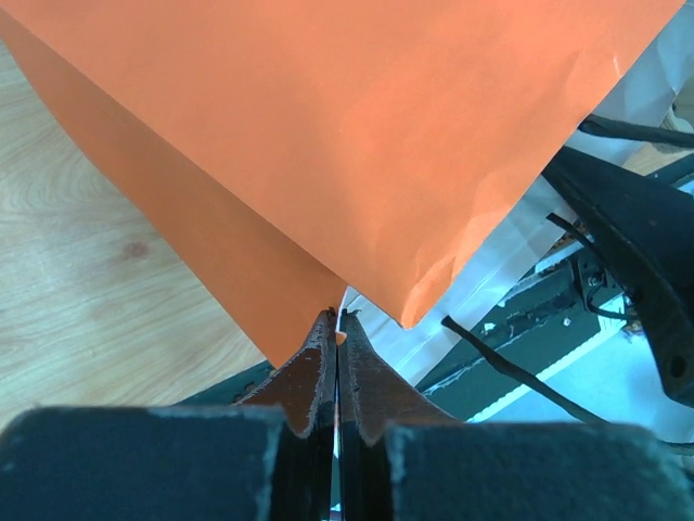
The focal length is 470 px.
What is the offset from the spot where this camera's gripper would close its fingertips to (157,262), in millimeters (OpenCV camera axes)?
(-131, -18, 180)

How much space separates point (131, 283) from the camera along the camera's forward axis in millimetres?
322

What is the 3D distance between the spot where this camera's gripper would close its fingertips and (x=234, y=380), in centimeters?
24.7

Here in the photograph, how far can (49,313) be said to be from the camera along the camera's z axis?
0.992ft

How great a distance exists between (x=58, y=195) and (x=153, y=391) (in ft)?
0.488

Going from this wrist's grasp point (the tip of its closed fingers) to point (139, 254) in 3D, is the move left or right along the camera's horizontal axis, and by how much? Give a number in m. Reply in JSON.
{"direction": "left", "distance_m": 0.141}

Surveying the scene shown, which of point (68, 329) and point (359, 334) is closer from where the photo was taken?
point (359, 334)

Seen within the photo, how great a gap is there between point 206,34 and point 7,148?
8.95 inches

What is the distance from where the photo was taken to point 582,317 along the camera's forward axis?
20.76 inches

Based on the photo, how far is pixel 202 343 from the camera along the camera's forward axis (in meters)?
0.348

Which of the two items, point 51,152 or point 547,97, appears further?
point 51,152

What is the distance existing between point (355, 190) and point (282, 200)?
0.064 ft

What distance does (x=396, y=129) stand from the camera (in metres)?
0.119

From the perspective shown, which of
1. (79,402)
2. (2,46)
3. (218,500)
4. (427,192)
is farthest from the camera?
(79,402)

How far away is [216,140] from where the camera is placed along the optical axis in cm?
12.9

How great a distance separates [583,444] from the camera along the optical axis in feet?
0.107

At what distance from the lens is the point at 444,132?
119 mm

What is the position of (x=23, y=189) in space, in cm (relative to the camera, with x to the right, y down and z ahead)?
(-20.3, -4.5, 29.0)

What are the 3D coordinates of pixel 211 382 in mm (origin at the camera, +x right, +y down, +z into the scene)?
(-103, 93, 354)

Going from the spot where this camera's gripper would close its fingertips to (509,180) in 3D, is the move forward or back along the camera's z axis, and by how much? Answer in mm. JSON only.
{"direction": "back", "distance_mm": 29}

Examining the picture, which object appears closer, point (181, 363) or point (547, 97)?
point (547, 97)

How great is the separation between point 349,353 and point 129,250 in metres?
0.263

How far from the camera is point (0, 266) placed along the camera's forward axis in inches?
11.34

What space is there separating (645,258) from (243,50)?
0.521 ft

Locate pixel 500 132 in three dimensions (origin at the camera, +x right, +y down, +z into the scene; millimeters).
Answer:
(39, -32, 120)

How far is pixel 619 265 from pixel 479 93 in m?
0.109

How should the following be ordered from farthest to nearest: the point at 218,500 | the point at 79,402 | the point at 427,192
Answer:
the point at 79,402, the point at 427,192, the point at 218,500
